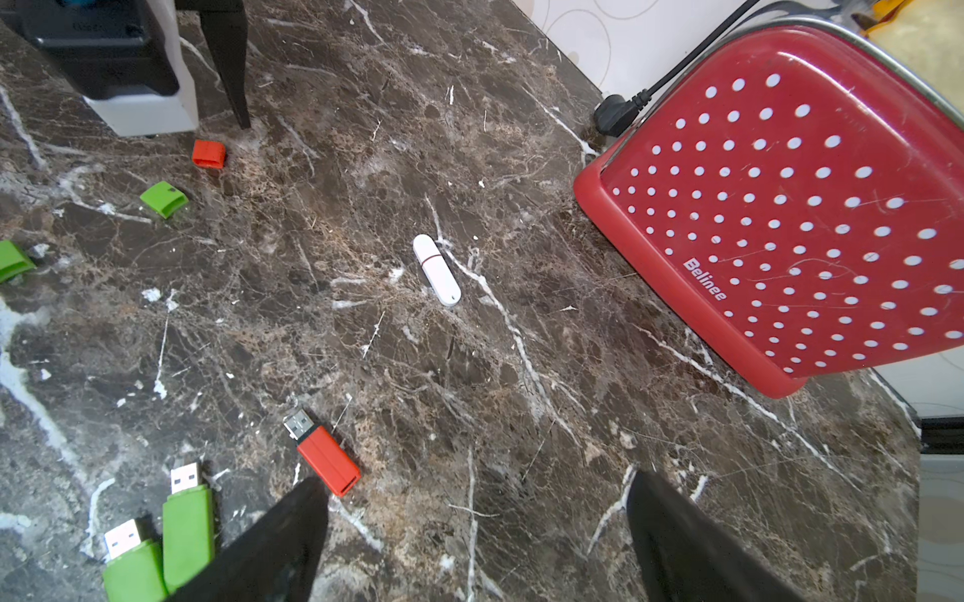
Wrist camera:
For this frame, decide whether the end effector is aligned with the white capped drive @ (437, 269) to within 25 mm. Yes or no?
no
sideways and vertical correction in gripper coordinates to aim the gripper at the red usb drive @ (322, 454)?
The alignment correction needed for the red usb drive @ (322, 454) in the gripper frame is 96 mm to the left and 79 mm down.
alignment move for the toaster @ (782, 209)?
Aiming the tool tip at the toaster @ (782, 209) without moving forward requires 202 mm to the right and 37 mm up.
